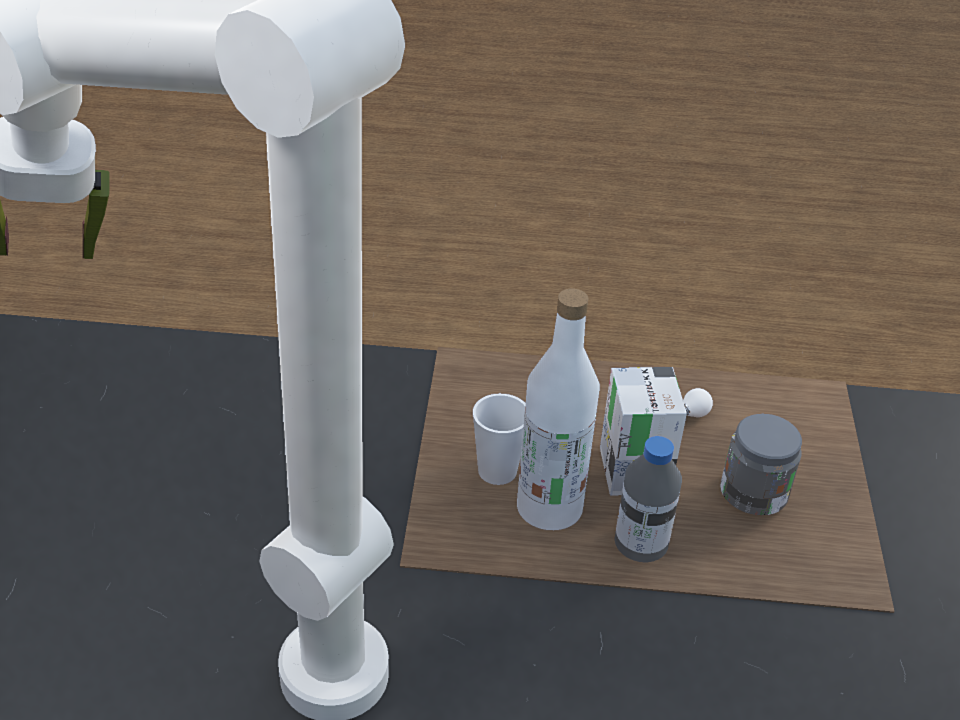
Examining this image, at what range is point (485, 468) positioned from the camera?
142.6 cm

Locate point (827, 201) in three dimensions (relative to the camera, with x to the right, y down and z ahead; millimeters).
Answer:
(950, -433, 3376)

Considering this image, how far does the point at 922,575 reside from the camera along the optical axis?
1365 millimetres

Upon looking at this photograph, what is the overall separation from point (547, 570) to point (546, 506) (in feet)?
0.231

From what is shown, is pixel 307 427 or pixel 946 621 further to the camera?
pixel 946 621

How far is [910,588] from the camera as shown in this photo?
4.430ft

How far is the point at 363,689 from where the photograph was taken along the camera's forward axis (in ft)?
3.882

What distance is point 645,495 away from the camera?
1294mm

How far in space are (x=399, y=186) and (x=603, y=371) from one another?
185.0 cm

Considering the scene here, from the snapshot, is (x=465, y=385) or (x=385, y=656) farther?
(x=465, y=385)

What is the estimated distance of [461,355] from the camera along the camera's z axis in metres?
1.615

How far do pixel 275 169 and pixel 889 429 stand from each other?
994 millimetres

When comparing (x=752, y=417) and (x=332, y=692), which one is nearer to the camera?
(x=332, y=692)

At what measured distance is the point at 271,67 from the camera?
749 mm

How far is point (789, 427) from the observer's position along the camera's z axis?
1395mm

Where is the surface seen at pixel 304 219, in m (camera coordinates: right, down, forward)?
(-0.118, -0.095, 0.834)

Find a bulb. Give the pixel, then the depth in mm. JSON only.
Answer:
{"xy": [697, 403], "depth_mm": 1518}

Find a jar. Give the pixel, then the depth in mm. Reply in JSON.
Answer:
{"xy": [761, 464], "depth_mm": 1367}

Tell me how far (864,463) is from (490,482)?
457mm
